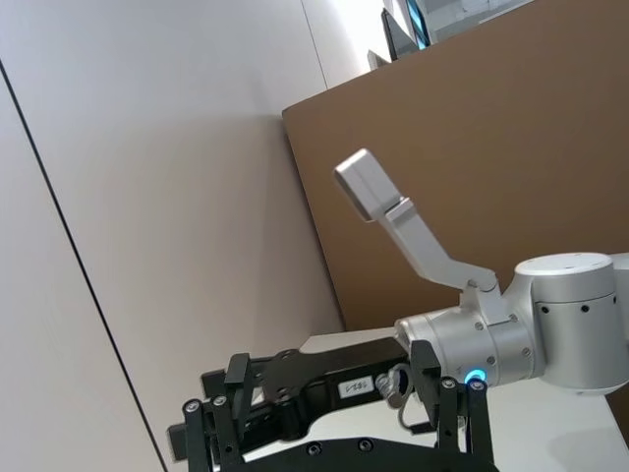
In camera coordinates, the spot at (374, 425) has a depth of fifty-one centimetres.
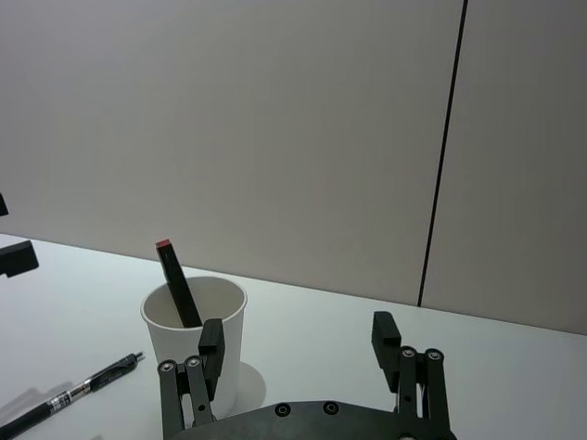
In camera coordinates, the spot at (292, 386) has a depth of thirty-eight centimetres.
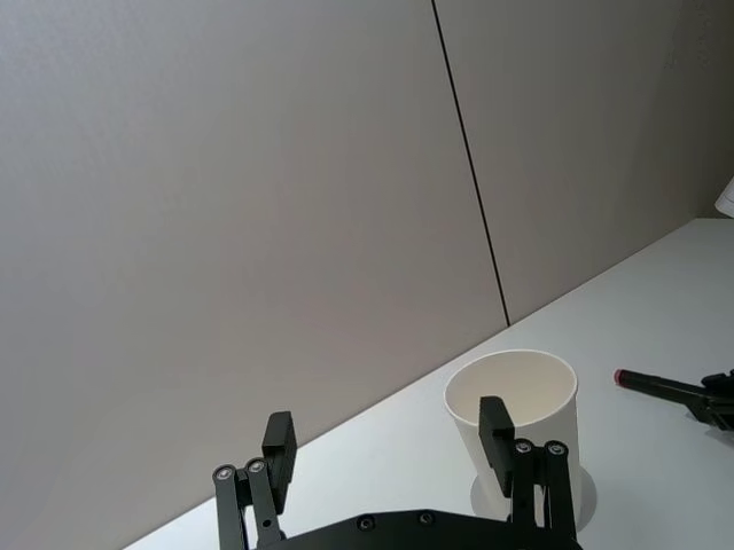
In camera coordinates, the spot at (479, 532) has a depth of twelve centimetres.
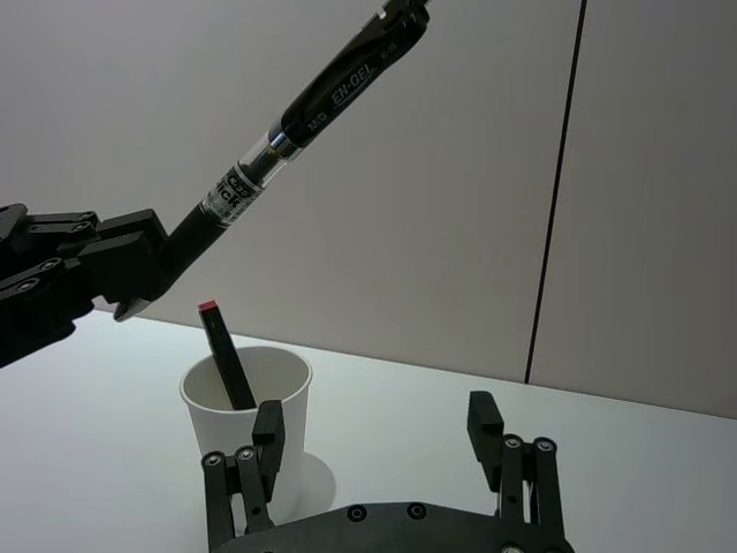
In camera coordinates, the spot at (699, 151) has a depth of thirty-nine centimetres.
